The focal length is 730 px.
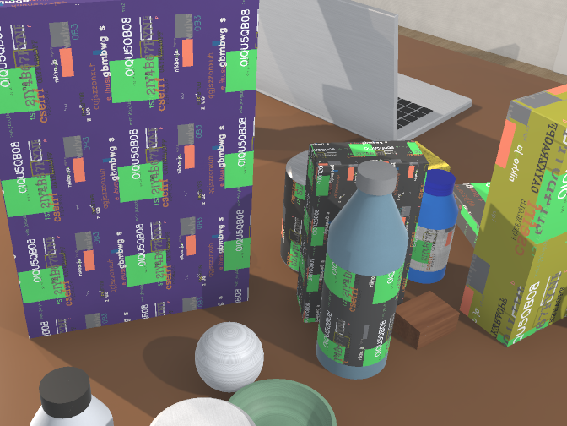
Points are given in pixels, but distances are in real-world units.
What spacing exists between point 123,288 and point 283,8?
0.488 m

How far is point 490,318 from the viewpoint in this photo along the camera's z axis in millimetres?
678

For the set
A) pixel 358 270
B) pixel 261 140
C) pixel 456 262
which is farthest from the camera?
pixel 261 140

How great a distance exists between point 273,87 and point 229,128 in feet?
1.643

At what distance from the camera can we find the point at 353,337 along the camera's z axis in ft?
1.972

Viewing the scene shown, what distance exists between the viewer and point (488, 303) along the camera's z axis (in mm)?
676

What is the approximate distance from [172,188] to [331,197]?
0.132 metres

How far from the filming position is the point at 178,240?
638mm

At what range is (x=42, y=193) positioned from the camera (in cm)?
57.1

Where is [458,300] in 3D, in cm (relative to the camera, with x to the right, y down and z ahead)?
(17.1, 8.5, 72.4)

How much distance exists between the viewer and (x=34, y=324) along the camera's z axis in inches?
25.04

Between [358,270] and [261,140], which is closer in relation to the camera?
[358,270]

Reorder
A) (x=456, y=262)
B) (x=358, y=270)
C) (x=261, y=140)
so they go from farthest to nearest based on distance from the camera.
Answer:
(x=261, y=140) > (x=456, y=262) > (x=358, y=270)

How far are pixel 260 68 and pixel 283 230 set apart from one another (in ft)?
1.343

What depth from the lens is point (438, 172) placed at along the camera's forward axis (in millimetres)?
709

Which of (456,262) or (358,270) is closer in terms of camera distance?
(358,270)

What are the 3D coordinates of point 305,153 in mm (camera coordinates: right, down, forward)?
(22, -59, 729)

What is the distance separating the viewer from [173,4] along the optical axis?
525 millimetres

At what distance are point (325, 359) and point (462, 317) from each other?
15.5cm

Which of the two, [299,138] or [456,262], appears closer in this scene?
[456,262]

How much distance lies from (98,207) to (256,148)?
39.7 cm

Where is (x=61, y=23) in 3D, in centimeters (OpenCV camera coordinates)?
(-15.5, -13.3, 50.6)

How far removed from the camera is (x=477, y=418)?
0.599 metres
